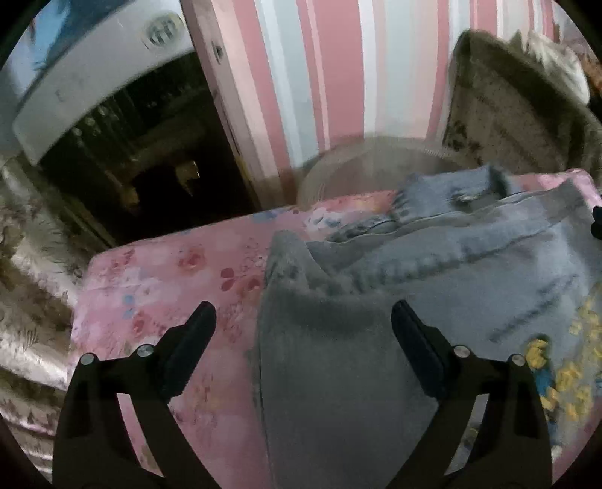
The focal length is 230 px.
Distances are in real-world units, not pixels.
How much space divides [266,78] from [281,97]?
0.218 feet

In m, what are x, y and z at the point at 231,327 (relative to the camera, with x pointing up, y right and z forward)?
(-0.067, -0.054, 0.167)

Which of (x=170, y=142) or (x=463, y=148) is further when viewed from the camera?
(x=463, y=148)

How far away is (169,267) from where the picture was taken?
0.209m

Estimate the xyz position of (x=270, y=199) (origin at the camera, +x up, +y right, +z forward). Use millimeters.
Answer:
(145, -106, 800)

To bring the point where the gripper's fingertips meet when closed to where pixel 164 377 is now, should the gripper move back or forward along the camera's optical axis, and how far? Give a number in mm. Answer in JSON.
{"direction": "back", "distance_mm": 71}

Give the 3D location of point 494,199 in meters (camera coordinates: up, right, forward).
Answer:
(0.045, 0.213, 0.186)

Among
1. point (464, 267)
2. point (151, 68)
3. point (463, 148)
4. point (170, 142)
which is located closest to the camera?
point (464, 267)

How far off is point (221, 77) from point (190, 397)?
14.82 inches

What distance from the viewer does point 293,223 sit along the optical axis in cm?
21.9

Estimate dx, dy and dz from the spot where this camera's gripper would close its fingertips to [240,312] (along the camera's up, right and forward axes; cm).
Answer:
(-2.1, -4.8, 4.3)

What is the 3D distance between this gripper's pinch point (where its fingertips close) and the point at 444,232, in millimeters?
111

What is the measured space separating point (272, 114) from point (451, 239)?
56.4cm

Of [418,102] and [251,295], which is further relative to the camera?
[418,102]

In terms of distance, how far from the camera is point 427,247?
138 mm

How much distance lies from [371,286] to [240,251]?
0.124m

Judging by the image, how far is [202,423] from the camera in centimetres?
12.1

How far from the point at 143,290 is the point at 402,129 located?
77.5 cm

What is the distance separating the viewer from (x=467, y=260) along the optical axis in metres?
0.131

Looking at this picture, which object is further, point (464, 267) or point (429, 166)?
point (429, 166)

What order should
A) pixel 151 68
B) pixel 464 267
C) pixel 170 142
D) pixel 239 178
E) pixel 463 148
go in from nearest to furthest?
pixel 464 267 → pixel 151 68 → pixel 170 142 → pixel 239 178 → pixel 463 148

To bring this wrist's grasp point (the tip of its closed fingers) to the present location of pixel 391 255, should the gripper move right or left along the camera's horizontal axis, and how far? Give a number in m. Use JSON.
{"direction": "right", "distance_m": 0.058}

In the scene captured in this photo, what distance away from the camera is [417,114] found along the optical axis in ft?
1.933

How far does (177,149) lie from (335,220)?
248mm

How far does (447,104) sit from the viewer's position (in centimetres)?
55.4

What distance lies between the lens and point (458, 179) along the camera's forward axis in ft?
0.693

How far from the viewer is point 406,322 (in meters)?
0.089
